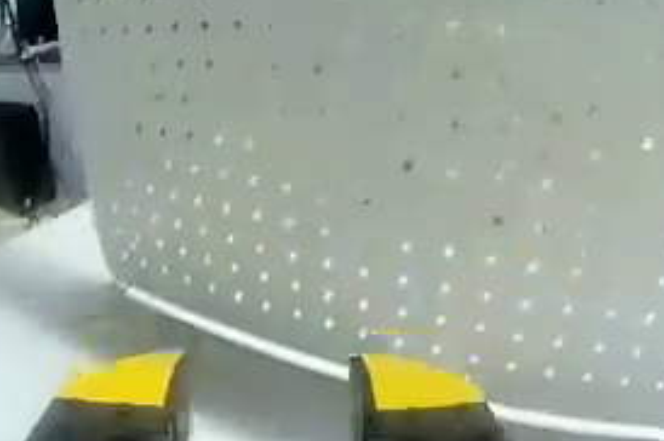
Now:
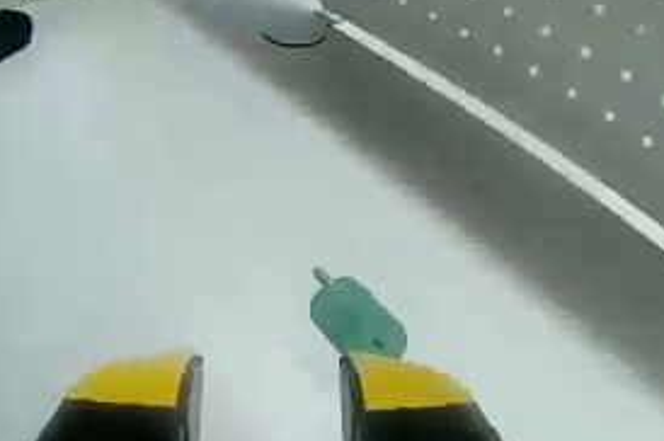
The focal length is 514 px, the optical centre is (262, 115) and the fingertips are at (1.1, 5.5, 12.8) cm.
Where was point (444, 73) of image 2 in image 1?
[220, 314]
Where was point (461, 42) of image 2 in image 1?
[234, 277]
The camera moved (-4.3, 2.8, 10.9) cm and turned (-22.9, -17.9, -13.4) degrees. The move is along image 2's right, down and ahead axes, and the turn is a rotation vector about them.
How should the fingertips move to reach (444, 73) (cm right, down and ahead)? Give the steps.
In image 1: (220, 314)
Lens distortion: too large to triangulate
Estimated depth ≈ 32.2 cm
Right of the camera ≈ 11.9 cm
Down from the camera ≈ -2.8 cm
From the fingertips = (right, down, depth) - fingertips = (11.9, -2.8, 32.2) - (1.1, 5.5, 12.8) = (10.8, -8.3, 19.4) cm
Between the fingers? no
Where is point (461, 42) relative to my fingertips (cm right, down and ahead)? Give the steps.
In image 1: (234, 277)
Lens distortion: too large to triangulate
Estimated depth ≈ 30.0 cm
Right of the camera ≈ 12.3 cm
Down from the camera ≈ -4.6 cm
From the fingertips = (right, down, depth) - fingertips = (12.3, -4.6, 30.0) - (1.1, 5.5, 12.8) = (11.2, -10.1, 17.2) cm
Between the fingers? no
